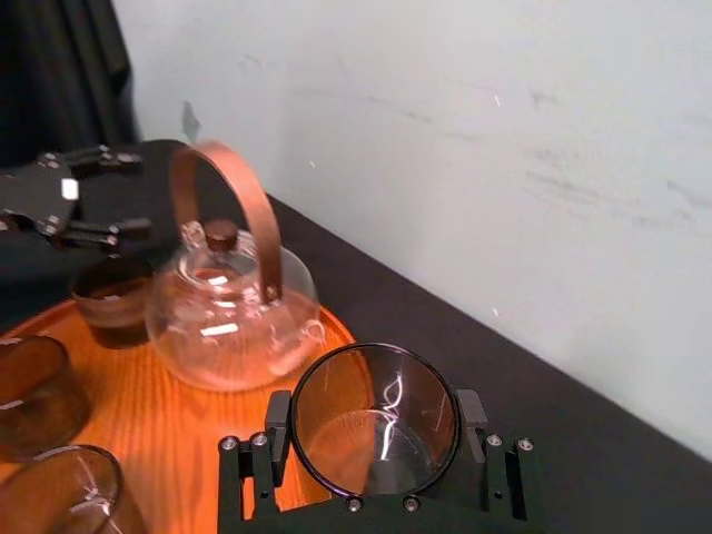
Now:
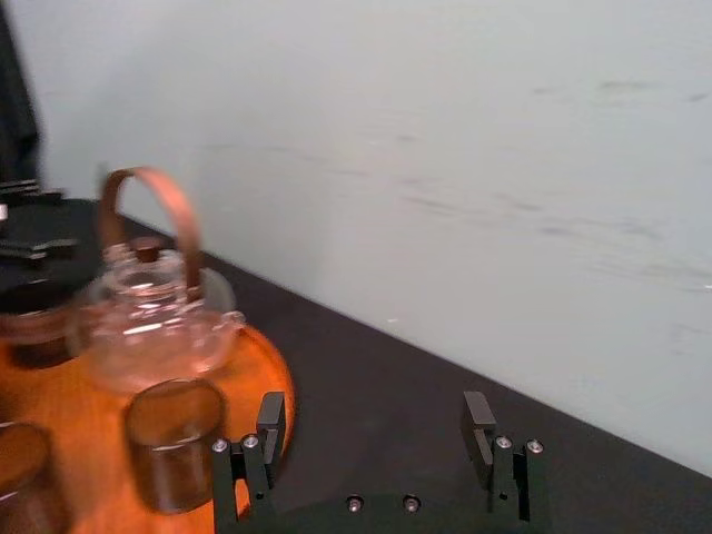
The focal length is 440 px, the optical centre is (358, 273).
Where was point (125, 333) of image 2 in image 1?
[200, 332]
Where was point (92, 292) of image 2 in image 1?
[169, 280]
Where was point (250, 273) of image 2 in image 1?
[336, 236]
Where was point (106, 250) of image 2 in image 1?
[182, 227]
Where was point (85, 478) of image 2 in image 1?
[161, 489]
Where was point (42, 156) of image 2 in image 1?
[132, 93]
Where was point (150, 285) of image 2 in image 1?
[225, 280]
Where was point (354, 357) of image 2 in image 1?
[447, 357]
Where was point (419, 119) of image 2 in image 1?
[562, 74]
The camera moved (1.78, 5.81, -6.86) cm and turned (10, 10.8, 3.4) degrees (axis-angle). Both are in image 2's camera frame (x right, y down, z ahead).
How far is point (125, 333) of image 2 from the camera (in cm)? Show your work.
In image 1: (200, 332)
Lens distortion: small
Without the rotation = (200, 332) rotated by (-10, -10.8, -3.4) degrees = (95, 436)
Shift in y = 436 - 333 = 103 px
Pixels from centre = 436 - 273 = 163 px
Depth = (focal length × move down - pixels from centre × move ahead) / shift = (440 × 5.81 - 163 × (-6.86)) / 103 = (2556.4 - (-1118.18)) / 103 = 3674.58 / 103 = 35.7 cm
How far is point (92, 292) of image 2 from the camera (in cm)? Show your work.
In image 1: (169, 280)
Lens distortion: small
Without the rotation = (169, 280) rotated by (-10, -10.8, -3.4) degrees = (58, 379)
Shift in y = 379 - 292 = 87 px
Pixels from centre = 379 - 273 = 106 px
Depth = (focal length × move down - pixels from centre × move ahead) / shift = (440 × 5.81 - 106 × (-6.86)) / 87 = (2556.4 - (-727.16)) / 87 = 3283.56 / 87 = 37.7 cm
